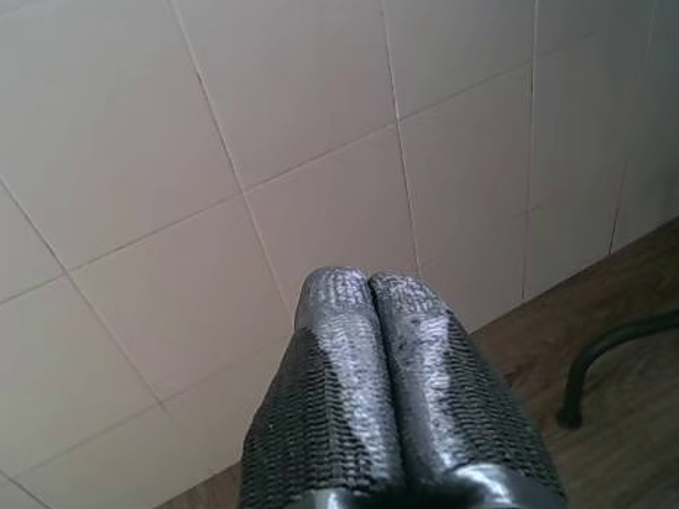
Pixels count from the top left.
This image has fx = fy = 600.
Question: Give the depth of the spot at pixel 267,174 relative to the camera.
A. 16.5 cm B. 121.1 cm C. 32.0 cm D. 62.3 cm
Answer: D. 62.3 cm

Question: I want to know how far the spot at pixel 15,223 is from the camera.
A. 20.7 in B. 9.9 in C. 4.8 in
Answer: A. 20.7 in

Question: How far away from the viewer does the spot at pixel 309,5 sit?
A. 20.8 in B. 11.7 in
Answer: A. 20.8 in

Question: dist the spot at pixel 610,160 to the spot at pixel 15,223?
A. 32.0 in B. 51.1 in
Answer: A. 32.0 in

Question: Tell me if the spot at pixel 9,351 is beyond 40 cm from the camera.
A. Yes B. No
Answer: A. Yes

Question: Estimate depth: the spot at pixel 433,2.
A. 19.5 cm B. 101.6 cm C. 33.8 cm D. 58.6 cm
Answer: D. 58.6 cm

